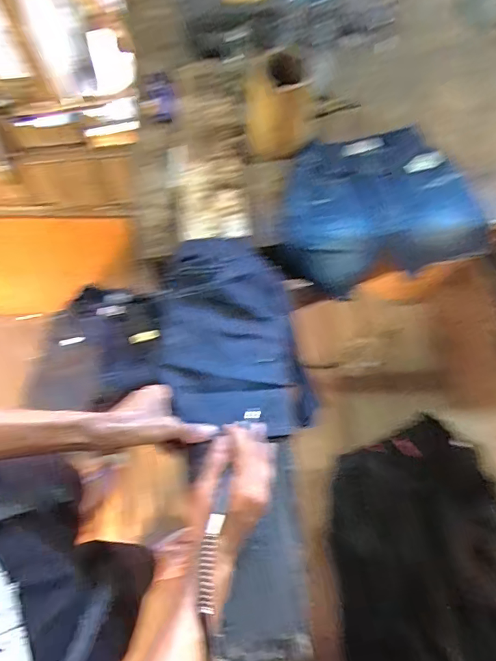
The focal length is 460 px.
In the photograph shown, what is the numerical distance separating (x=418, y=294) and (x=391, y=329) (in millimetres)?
164

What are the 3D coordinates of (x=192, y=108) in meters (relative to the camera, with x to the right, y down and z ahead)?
(-0.101, -0.403, 0.850)

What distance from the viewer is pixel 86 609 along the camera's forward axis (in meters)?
0.526

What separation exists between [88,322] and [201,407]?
918 millimetres

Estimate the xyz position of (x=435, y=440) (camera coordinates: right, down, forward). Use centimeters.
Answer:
(54.1, 32.0, 135.2)

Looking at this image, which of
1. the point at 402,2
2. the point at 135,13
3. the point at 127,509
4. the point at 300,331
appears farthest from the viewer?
the point at 300,331

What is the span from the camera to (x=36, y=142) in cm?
150.3

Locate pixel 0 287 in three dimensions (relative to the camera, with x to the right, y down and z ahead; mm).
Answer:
(-1120, -194, 2068)

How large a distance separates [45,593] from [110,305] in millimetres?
1059

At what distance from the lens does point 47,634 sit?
0.460 metres

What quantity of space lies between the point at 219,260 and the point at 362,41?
2.057 feet

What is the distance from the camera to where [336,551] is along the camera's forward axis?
1412 mm

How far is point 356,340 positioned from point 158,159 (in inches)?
42.89

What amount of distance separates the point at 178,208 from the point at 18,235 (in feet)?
4.724

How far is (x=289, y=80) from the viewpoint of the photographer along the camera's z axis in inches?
28.30

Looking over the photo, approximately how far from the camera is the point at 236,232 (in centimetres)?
74.8

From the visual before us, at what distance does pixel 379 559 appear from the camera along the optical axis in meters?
1.426

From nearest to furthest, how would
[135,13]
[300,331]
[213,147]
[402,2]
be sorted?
[213,147] → [402,2] → [135,13] → [300,331]

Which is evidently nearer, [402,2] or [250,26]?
[250,26]

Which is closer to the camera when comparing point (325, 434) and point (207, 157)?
point (207, 157)

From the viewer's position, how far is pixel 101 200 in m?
1.736

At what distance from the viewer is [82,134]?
58.06 inches

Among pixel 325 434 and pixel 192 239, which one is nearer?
pixel 192 239
